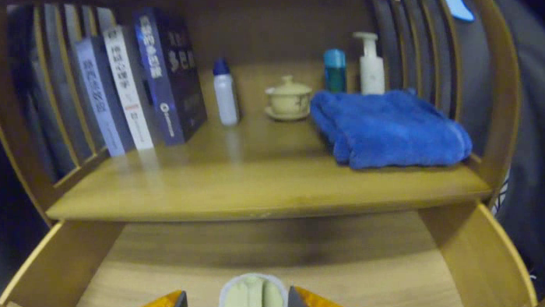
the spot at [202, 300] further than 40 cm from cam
no
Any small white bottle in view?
yes
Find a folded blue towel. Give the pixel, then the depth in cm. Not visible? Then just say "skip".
[390, 127], 28.9 cm
